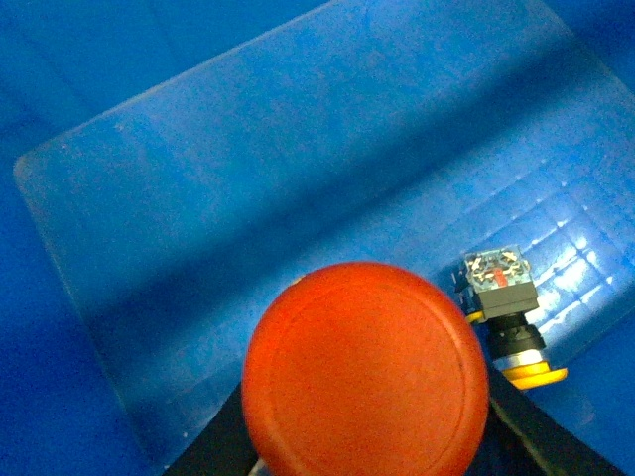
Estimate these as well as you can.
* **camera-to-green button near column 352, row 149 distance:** Can't see any green button.
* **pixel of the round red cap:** column 366, row 370
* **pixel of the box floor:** column 299, row 178
